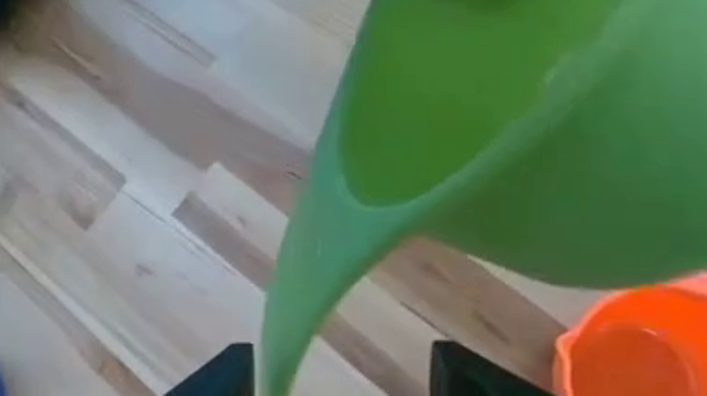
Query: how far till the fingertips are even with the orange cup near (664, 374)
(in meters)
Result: 0.172 meters
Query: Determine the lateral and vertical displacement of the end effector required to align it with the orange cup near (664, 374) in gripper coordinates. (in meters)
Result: Right: 0.179 meters, down: 0.105 meters
